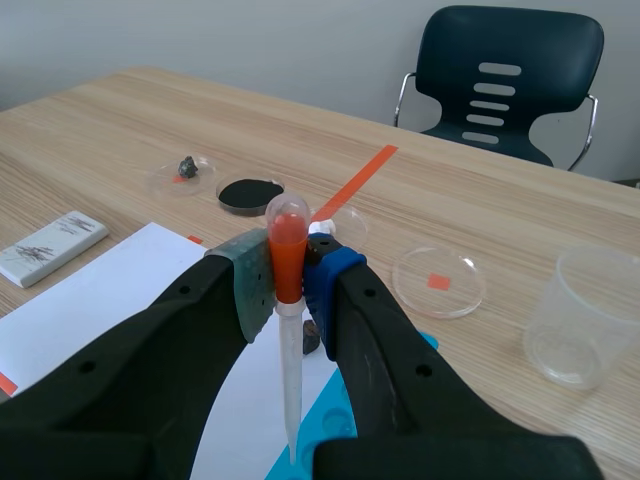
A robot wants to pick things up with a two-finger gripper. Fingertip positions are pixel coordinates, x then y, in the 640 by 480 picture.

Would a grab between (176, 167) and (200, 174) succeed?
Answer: Yes

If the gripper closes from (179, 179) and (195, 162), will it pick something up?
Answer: Yes

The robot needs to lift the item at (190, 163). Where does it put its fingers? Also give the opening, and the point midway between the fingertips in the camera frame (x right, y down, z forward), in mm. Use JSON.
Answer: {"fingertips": [[175, 168], [201, 173]], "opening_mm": 42, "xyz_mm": [-194, -95, 549]}

